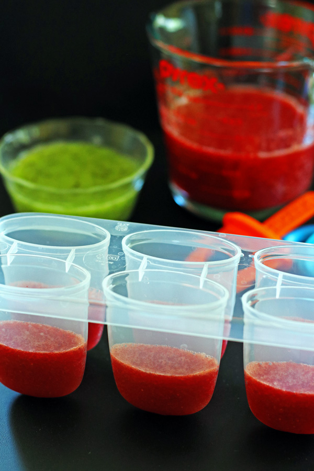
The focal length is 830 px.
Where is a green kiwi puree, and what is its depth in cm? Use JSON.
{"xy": [75, 178], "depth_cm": 53.9}
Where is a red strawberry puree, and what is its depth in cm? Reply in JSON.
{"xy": [164, 378], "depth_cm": 36.8}
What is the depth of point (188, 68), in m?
0.48
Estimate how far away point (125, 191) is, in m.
0.52
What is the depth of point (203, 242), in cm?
39.8
